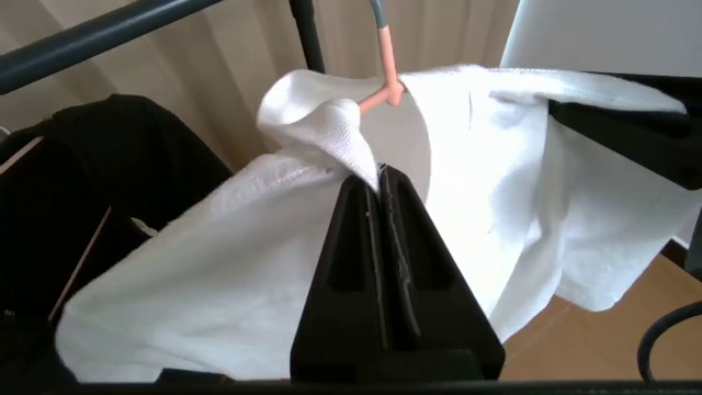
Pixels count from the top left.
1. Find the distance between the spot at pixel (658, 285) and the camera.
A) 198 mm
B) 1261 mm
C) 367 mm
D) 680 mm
B)
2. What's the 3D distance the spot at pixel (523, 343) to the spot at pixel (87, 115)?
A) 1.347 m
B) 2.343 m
A)
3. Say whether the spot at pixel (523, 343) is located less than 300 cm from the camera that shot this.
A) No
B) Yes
B)
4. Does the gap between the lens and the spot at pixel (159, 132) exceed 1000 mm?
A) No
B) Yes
A)
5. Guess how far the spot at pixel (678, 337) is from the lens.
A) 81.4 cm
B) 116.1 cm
B)
